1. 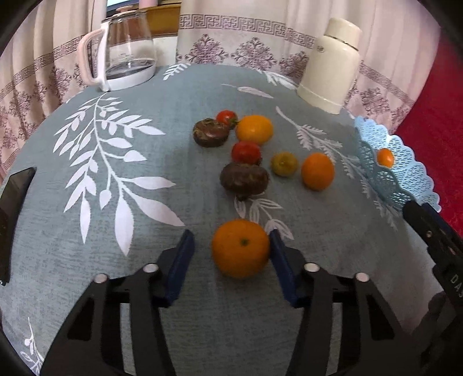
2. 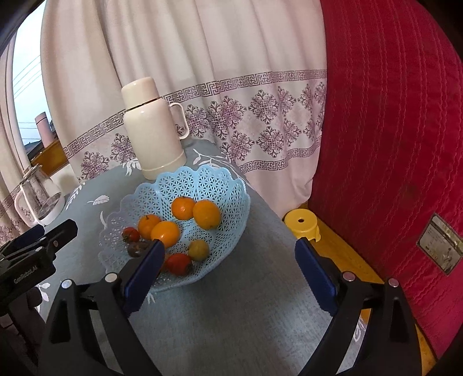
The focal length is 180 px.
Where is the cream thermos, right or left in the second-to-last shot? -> right
